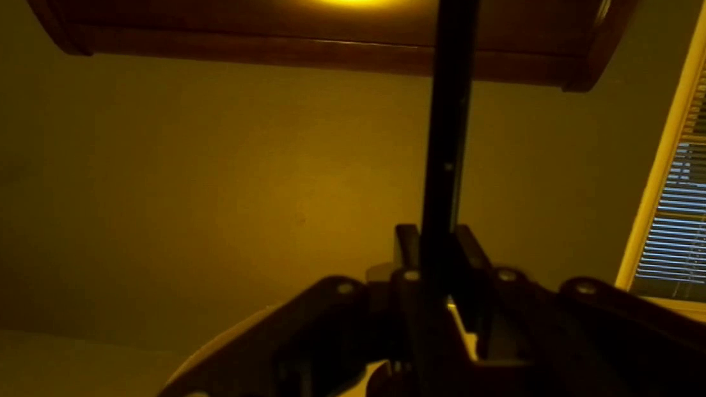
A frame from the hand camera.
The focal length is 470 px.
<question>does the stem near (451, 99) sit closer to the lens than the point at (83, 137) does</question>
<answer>Yes</answer>
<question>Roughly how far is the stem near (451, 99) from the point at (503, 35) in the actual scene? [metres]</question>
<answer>1.30 m</answer>
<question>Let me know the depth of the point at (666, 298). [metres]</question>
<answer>1.74 m</answer>
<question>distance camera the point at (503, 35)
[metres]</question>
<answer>1.30 m</answer>
